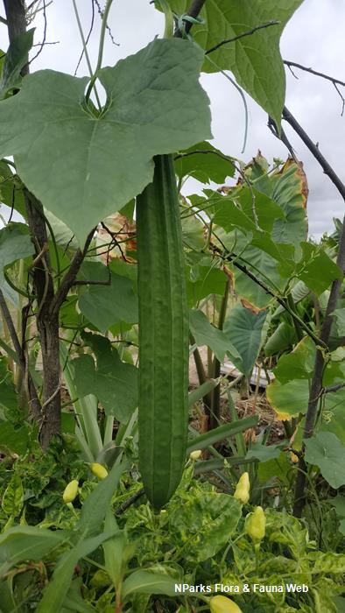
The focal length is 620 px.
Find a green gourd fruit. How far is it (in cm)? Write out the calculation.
Position in the image: (162, 334)
Edge pixels: (159, 155), (162, 504)
Apparent size = √((162 − 159)² + (504 − 155)²) = 349 px
Real size ≈ 35.6 cm
Depth = focal length × real size / apparent size = 620 × 35.6 / 349 = 63.2 cm
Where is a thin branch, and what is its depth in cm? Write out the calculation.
Position in the image: (268, 291)
Edge pixels: (211, 243), (327, 347)
Apparent size = √((327 − 211)² + (347 − 243)²) = 156 px
Real size ≈ 25.9 cm
Depth = focal length × real size / apparent size = 620 × 25.9 / 156 = 102.9 cm
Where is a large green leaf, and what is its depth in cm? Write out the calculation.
Position in the image: (83, 542)
Edge pixels: (45, 612), (120, 465)
Apparent size = √((120 − 45)² + (612 − 465)²) = 165 px
Real size ≈ 14.7 cm
Depth = focal length × real size / apparent size = 620 × 14.7 / 165 = 55.2 cm
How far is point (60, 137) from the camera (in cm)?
50.0
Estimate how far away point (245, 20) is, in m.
0.741
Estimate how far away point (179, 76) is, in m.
0.530
